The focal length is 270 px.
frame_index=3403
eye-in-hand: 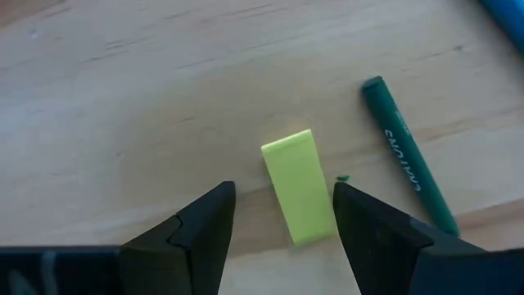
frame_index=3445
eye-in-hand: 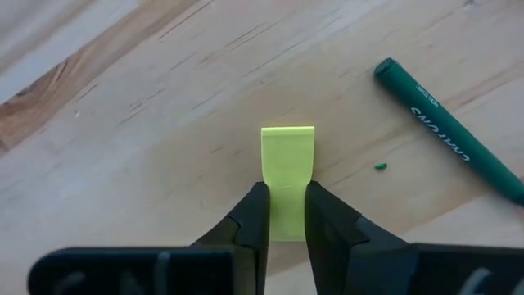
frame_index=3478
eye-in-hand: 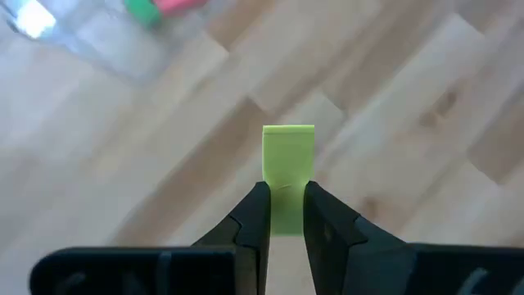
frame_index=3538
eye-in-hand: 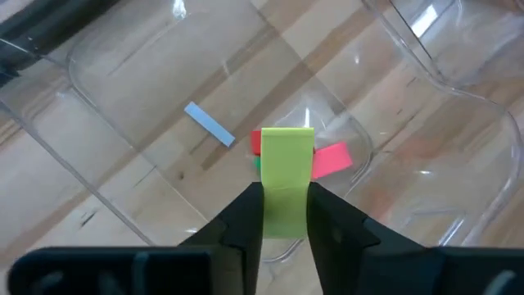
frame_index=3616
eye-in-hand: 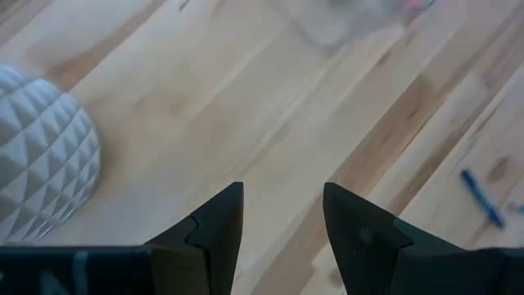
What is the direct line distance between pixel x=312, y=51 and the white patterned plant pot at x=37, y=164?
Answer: approximately 233 mm
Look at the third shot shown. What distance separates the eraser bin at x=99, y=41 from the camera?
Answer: approximately 271 mm
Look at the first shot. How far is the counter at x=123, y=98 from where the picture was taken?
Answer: approximately 91 mm
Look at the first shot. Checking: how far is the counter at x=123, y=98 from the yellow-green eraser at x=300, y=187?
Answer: approximately 71 mm
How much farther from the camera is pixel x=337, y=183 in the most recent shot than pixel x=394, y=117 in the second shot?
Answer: 176 mm
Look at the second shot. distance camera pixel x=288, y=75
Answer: approximately 93 mm
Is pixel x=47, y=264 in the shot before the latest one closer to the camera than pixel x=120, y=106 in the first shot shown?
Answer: yes
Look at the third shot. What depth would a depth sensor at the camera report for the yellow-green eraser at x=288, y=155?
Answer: approximately 100 mm
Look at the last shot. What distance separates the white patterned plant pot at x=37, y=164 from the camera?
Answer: approximately 131 mm
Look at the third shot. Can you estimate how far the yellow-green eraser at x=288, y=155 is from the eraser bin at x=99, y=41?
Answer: approximately 272 mm
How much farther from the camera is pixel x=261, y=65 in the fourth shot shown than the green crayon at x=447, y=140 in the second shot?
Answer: 126 mm
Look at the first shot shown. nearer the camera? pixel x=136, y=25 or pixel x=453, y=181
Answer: pixel x=136, y=25
